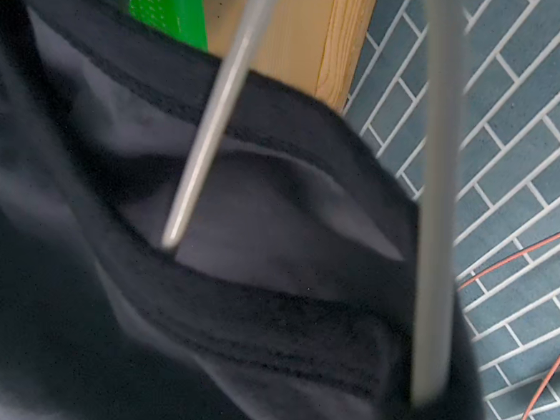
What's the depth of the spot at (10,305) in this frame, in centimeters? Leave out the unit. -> 14
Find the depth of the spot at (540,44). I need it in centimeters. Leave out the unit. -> 44
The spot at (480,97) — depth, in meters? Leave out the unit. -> 0.52
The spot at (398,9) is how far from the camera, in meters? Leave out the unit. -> 0.57
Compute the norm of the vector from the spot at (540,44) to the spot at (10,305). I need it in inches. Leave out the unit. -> 19
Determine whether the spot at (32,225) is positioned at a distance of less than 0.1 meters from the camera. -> No
